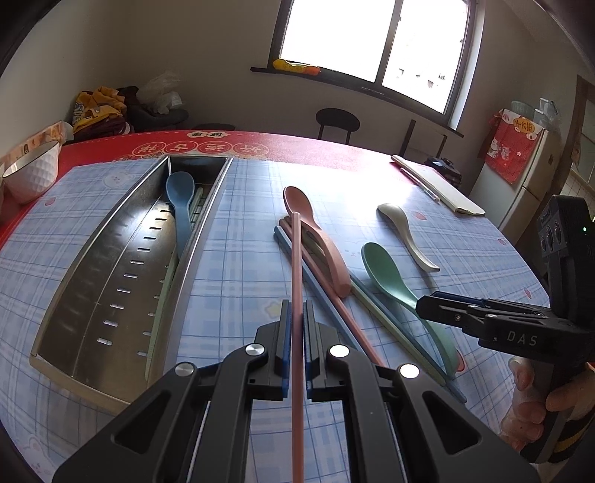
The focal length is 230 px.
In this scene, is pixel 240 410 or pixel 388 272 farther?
pixel 388 272

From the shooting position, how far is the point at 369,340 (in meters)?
0.158

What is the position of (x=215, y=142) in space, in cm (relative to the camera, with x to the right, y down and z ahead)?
(-16.9, -22.0, 42.4)

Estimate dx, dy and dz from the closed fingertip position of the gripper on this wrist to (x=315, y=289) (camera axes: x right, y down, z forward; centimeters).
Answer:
(1.7, 0.0, 5.4)

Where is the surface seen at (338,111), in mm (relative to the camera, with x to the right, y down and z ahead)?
(229, -733, 1069)

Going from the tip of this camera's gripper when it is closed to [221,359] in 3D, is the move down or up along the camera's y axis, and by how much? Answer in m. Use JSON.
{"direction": "down", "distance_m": 0.037}

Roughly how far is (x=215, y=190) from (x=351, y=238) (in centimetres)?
15.3

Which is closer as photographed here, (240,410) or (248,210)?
(240,410)

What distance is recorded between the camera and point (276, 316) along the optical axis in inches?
6.38

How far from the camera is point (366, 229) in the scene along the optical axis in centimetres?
27.1

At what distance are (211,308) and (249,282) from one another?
0.038 m

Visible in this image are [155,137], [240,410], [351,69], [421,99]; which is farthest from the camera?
[421,99]

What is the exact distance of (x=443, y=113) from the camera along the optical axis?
1.280 meters

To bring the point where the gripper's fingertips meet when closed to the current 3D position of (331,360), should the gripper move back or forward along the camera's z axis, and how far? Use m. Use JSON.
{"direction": "back", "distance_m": 0.054}

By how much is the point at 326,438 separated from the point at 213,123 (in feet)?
4.340

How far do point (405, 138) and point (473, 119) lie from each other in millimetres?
718

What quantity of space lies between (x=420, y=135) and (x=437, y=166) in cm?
34.0

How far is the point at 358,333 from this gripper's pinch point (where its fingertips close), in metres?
0.060

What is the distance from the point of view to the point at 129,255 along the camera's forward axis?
17.1 centimetres

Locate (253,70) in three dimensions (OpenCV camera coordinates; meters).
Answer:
(-0.218, -0.907, 0.899)

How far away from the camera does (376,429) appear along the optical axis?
43 millimetres

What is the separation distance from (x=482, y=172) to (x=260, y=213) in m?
1.975

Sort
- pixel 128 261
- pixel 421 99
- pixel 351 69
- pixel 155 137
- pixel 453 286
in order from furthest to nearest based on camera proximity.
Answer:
pixel 421 99
pixel 351 69
pixel 155 137
pixel 453 286
pixel 128 261

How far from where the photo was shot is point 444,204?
16.40 inches

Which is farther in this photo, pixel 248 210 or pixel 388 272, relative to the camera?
pixel 248 210

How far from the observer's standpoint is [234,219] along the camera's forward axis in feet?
0.784

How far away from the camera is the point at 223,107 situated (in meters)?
1.010
